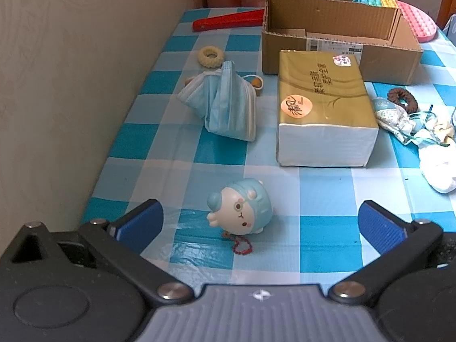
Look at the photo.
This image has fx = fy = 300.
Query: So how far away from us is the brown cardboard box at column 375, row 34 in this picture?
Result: 48.6 centimetres
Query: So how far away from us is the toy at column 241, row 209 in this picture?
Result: 22.8 centimetres
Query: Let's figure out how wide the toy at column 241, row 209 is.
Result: 5.3 centimetres
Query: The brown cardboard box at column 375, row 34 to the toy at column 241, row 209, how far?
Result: 41.1 centimetres
